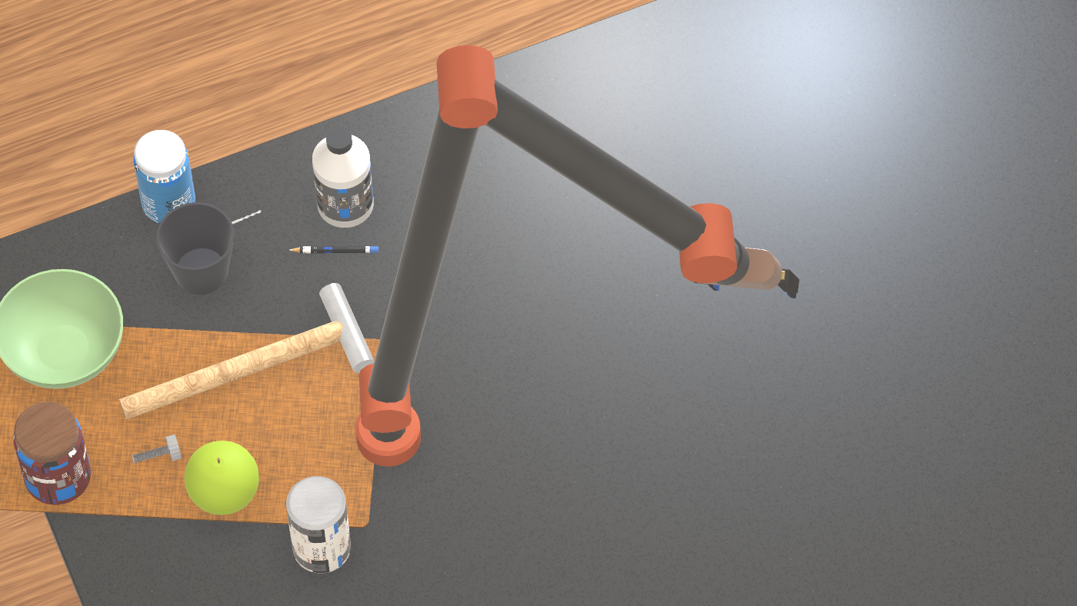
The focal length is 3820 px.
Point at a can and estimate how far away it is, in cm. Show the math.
Position in the image: (318, 524)
Edges: (289, 528), (347, 521)
Size in pixels = sqrt((347 - 289)**2 + (528 - 521)**2) = 58 px
Real size ~ 6.5 cm
Distance from the camera = focal length * real size / size in pixels = 3820 * 6.5 / 58 = 428.1 cm
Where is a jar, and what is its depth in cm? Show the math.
Position in the image: (51, 453)
Edges: (18, 461), (84, 445)
Size in pixels = sqrt((84 - 18)**2 + (461 - 445)**2) = 68 px
Real size ~ 7.5 cm
Distance from the camera = focal length * real size / size in pixels = 3820 * 7.5 / 68 = 421.3 cm
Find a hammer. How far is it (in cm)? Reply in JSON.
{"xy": [263, 357], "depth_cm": 442.0}
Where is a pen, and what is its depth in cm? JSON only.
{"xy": [337, 249], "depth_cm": 451.1}
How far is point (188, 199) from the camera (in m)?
4.51
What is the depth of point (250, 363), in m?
4.42
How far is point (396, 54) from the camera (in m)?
5.39
